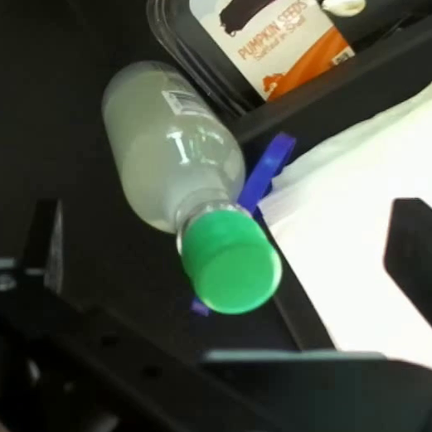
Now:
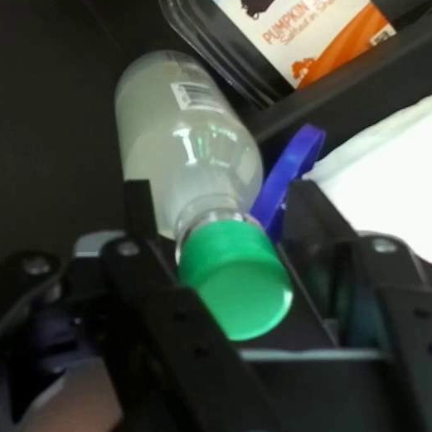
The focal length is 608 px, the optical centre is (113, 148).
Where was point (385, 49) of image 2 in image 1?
[347, 67]
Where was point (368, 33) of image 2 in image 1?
[330, 53]
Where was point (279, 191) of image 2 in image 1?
[259, 188]
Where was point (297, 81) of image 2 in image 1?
[267, 94]
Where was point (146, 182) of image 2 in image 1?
moved
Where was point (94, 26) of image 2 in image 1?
[85, 36]
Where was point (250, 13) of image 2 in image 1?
[228, 31]
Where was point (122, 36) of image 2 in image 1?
[110, 47]
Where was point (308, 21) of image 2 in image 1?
[279, 40]
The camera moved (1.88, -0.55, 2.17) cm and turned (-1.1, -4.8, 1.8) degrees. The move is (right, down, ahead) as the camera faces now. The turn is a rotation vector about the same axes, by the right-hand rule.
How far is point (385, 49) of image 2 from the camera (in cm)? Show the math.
Match in image 1: (347, 67)
Lens distortion: small
Corrected for the turn = (347, 67) rotated by (1.1, 4.8, -1.8) degrees = (405, 43)
Parallax in x = 405 - 385 = 20 px
Pixels from centre = 405 - 113 = 292 px
Depth = (focal length * move right - pixels from centre * move ahead) / parallax = (608 * 1.88 - 292 * 2.17) / 20 = (1143.04 - 633.64) / 20 = 509.4 / 20 = 25.5 cm
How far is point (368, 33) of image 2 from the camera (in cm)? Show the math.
Match in image 1: (330, 53)
Lens distortion: small
Corrected for the turn = (330, 53) rotated by (1.1, 4.8, -1.8) degrees = (387, 30)
Parallax in x = 387 - 368 = 19 px
Pixels from centre = 387 - 113 = 274 px
Depth = (focal length * move right - pixels from centre * move ahead) / parallax = (608 * 1.88 - 274 * 2.17) / 19 = (1143.04 - 594.58) / 19 = 548.46 / 19 = 28.9 cm
